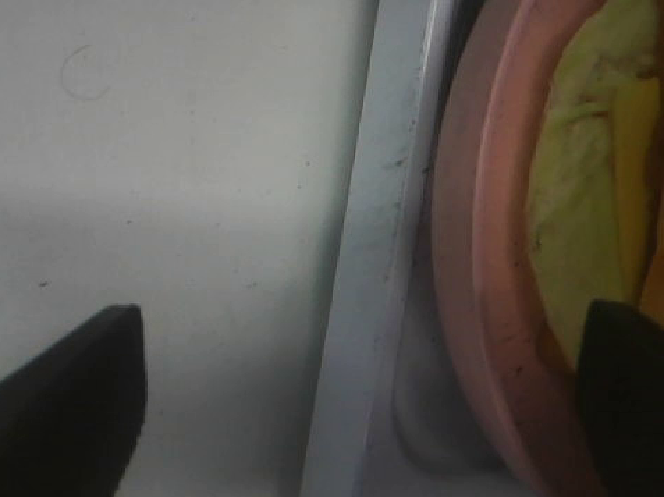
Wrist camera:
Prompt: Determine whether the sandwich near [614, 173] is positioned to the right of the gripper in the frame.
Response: yes

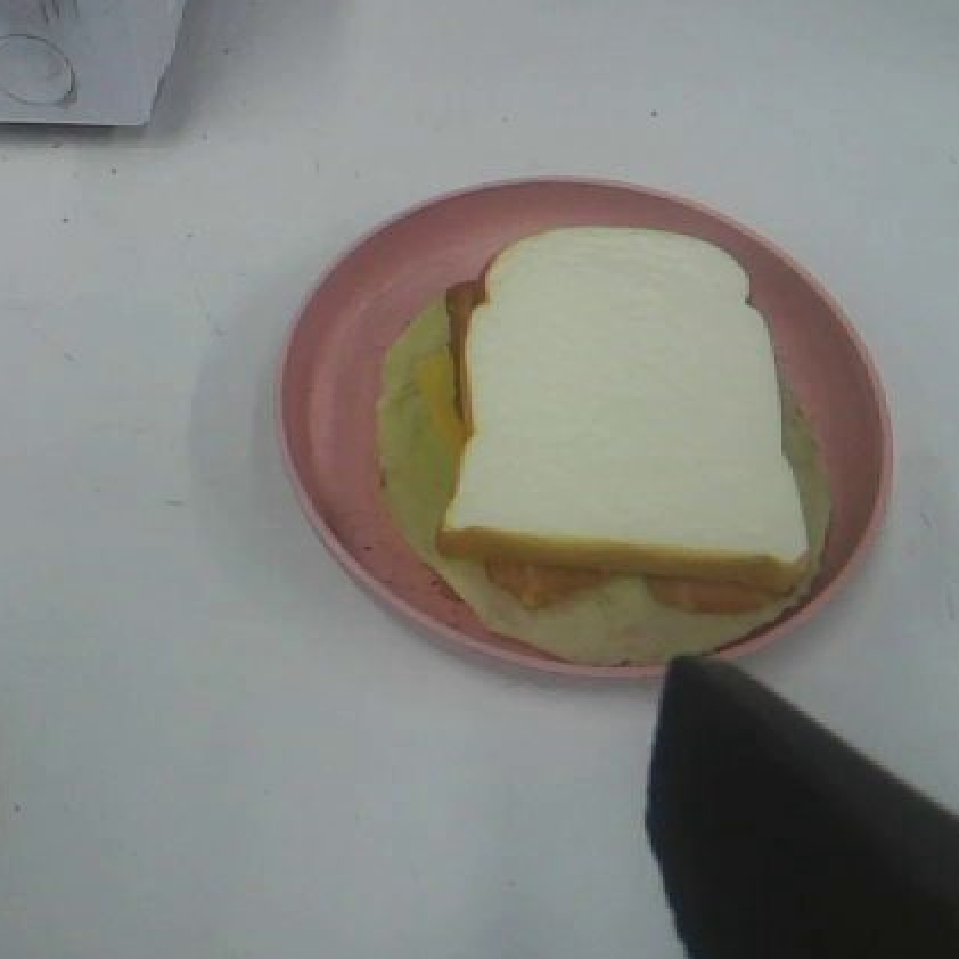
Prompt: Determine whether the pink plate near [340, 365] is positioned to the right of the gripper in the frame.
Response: yes

